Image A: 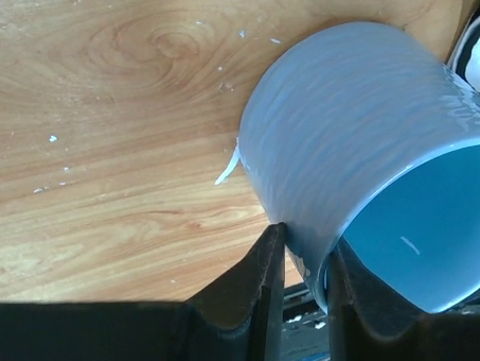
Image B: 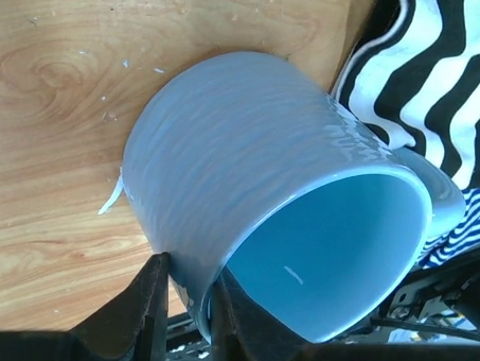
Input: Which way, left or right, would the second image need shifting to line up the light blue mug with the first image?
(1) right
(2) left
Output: 1
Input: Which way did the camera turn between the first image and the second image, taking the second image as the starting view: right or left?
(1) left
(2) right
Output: 1
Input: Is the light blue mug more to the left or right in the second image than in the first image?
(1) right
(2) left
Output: 2
